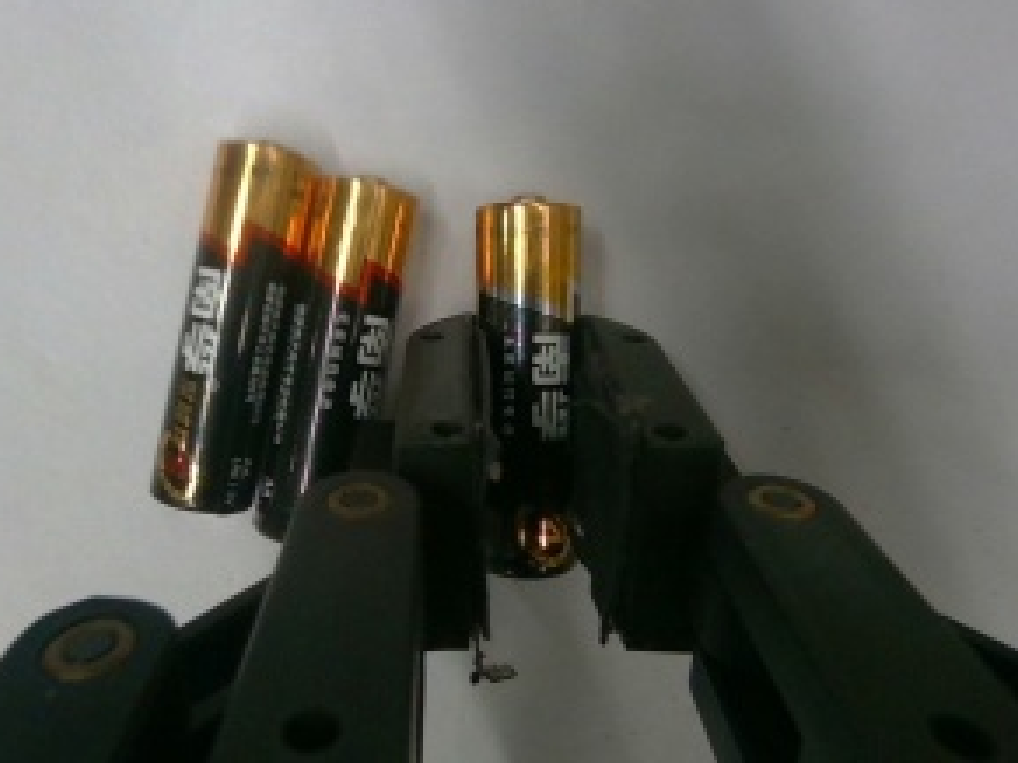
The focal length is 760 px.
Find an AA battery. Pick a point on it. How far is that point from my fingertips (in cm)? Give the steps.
Where the fingertips would meet: at (510, 386), depth ≈ 11.2 cm
AA battery: at (526, 229), depth ≈ 8.7 cm
Ahead = object depth − fingertip depth = 8.7 − 11.2 = -2.5 cm
Right of the fingertips ≈ 0.0 cm
Down from the fingertips ≈ -1.9 cm
Total distance = √(ahead² + right² + down²) = √((-2.5)² + 0.0² + (-1.9)²) = 3.1 cm
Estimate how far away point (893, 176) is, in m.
0.118
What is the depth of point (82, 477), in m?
0.112
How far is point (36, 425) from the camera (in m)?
0.112
